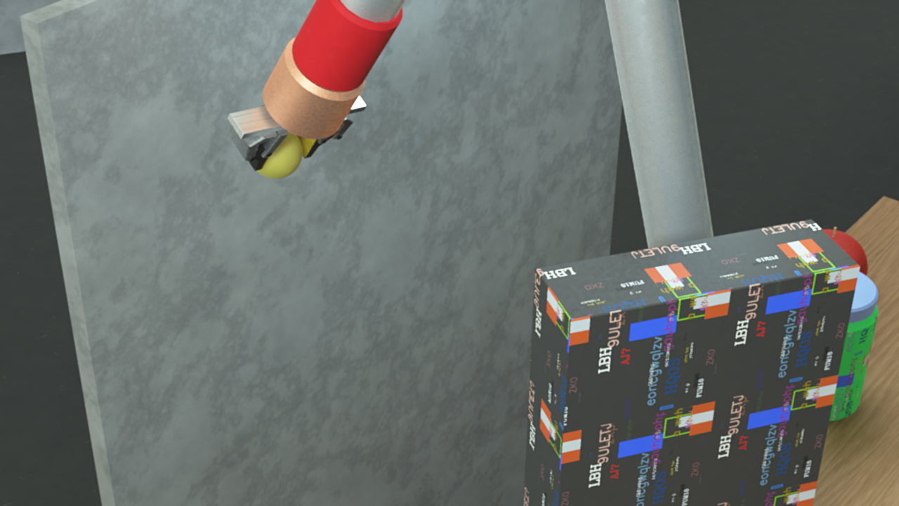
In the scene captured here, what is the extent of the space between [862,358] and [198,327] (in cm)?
58.0

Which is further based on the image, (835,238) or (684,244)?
(835,238)

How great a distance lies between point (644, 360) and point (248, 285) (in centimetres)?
52.4

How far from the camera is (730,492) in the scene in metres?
0.97

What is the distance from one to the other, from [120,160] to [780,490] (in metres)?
0.56

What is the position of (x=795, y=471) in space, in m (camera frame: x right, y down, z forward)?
(0.239, 0.151, 0.981)

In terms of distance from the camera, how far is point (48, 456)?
94.77 inches

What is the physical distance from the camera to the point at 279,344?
137.2cm

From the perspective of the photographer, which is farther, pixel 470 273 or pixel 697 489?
pixel 470 273

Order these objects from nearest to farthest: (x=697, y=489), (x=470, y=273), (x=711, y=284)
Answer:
(x=711, y=284), (x=697, y=489), (x=470, y=273)

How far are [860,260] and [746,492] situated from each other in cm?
46.0

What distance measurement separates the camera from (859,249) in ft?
4.50

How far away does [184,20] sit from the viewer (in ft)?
3.68

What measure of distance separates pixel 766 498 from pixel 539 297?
0.779 ft

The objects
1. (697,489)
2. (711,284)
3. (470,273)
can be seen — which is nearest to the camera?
(711,284)

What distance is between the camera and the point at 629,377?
0.88 meters

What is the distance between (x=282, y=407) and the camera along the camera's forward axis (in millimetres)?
1414

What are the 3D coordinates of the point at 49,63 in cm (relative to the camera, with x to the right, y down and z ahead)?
(-29.1, -13.8, 103.1)

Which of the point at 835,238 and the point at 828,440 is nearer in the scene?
the point at 828,440

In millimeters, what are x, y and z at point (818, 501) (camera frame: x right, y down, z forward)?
(302, 203, 1161)

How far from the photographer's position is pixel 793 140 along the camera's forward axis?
11.075ft

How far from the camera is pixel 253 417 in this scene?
138.0 cm

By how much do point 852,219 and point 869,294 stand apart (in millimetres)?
1951
